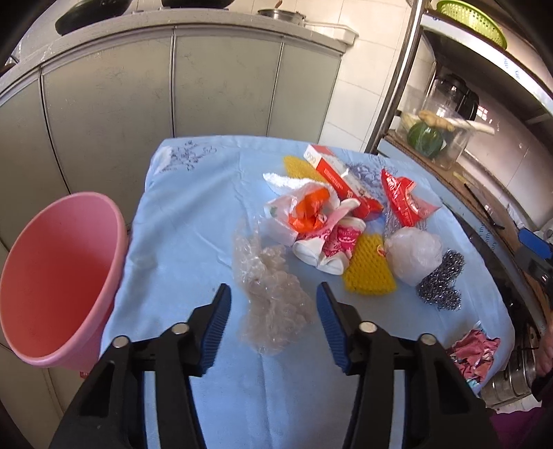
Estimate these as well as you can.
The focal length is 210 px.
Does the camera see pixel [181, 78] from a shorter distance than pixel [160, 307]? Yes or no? no
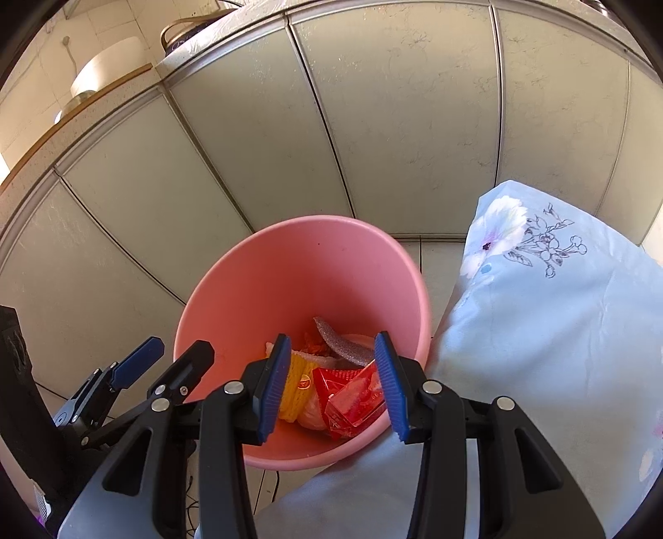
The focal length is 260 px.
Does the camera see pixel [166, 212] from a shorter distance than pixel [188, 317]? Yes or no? no
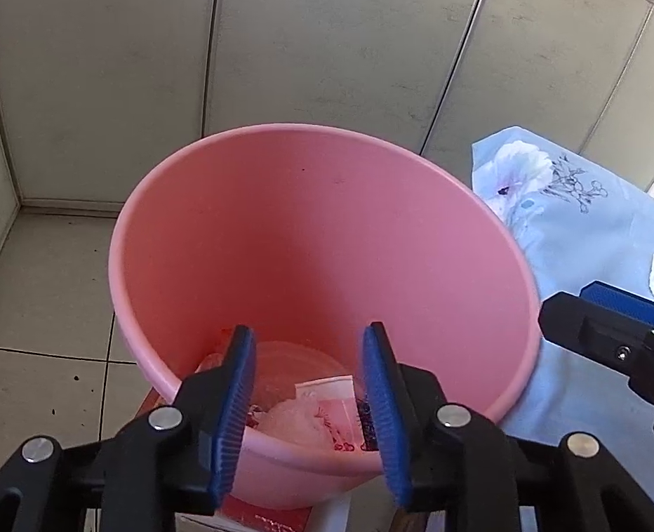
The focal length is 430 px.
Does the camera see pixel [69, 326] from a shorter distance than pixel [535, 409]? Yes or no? no
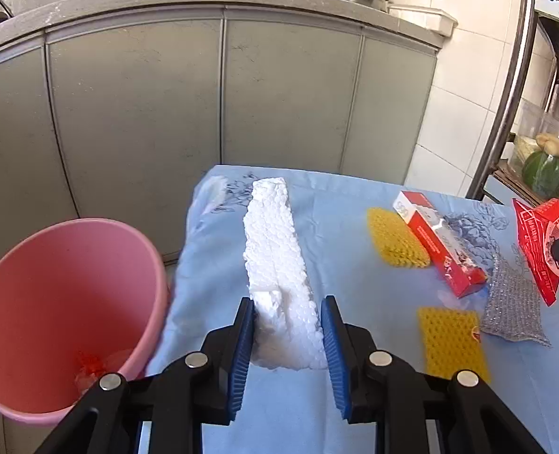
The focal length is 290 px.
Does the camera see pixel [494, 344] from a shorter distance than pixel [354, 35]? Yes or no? yes
